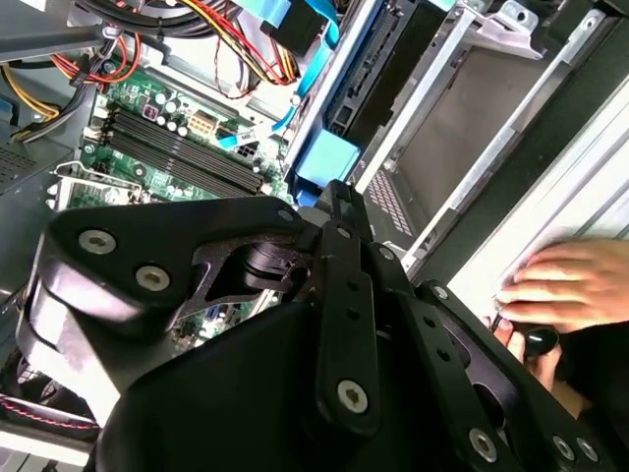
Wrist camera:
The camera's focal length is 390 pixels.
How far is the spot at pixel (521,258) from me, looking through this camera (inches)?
16 inches
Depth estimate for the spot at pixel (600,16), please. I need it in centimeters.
15 centimeters
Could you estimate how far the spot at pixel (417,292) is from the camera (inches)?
5 inches
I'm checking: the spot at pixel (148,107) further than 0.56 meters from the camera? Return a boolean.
false
